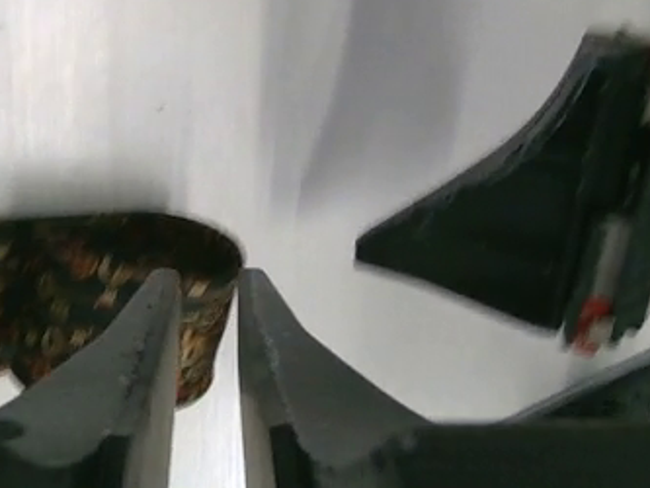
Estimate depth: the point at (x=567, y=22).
39.6 cm
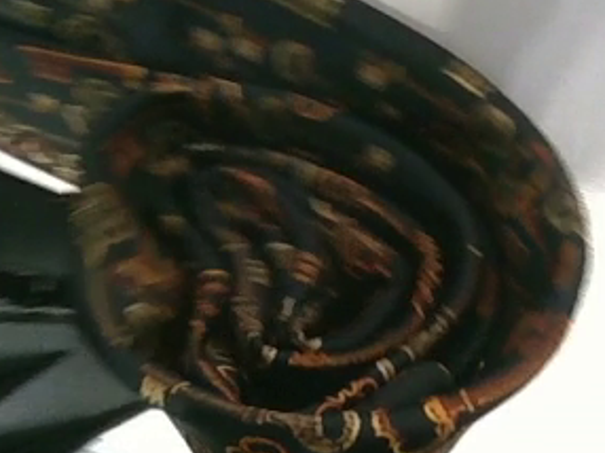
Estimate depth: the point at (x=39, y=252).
14.7 cm
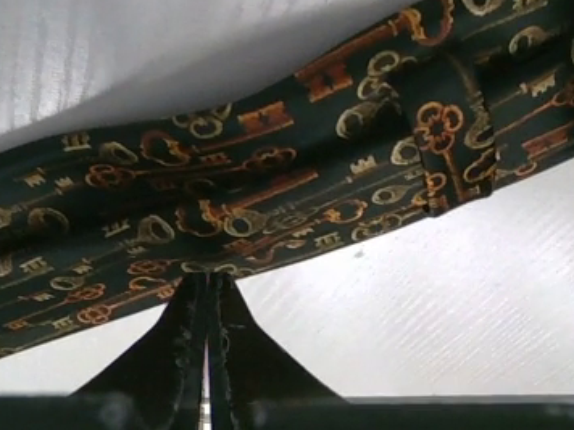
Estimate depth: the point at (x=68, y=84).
10.7 cm
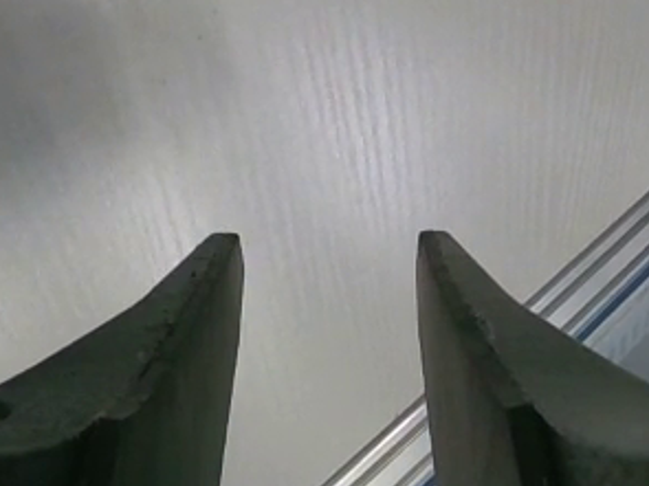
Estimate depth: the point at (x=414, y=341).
30.0 cm
